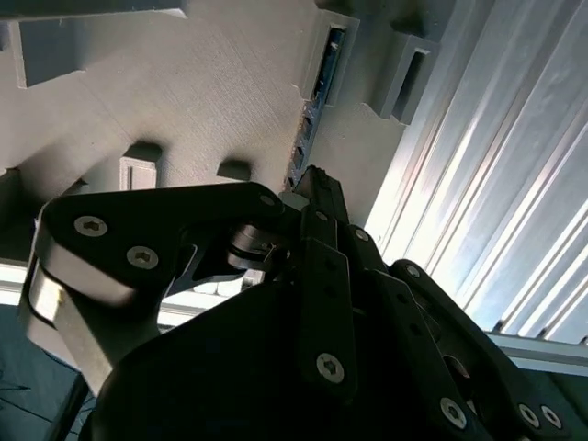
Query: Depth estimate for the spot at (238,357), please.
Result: 2.7 inches.
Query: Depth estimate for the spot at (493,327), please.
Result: 11.2 inches.
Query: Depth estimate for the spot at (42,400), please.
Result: 68.7 inches.
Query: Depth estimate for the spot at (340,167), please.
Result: 7.9 inches.
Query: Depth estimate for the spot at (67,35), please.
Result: 6.0 inches.
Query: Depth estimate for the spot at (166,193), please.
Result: 3.9 inches.
